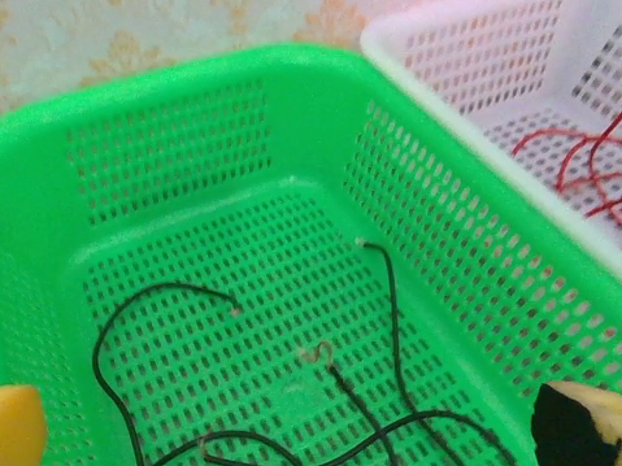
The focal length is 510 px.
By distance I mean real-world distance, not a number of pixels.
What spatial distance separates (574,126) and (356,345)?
304 millimetres

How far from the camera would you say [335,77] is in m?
0.329

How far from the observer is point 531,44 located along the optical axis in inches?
17.17

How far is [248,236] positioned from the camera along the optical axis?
0.345 metres

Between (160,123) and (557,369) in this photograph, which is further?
(160,123)

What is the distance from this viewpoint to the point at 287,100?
13.46 inches

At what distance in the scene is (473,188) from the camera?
0.902ft

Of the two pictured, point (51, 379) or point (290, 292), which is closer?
point (51, 379)

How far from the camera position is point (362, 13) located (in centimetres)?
35.7

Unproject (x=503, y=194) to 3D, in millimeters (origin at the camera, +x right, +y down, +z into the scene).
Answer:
(95, -20, 261)

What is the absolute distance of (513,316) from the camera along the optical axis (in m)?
0.272

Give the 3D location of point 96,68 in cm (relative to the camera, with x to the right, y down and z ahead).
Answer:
(-12.5, -9.6, 28.7)

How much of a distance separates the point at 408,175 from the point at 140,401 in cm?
19.8

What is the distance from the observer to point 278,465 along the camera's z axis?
0.253 metres

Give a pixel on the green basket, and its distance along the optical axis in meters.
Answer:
(190, 117), 0.317 meters

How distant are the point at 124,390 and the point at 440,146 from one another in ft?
0.713

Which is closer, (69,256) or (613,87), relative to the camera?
(69,256)

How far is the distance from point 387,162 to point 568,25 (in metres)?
0.243
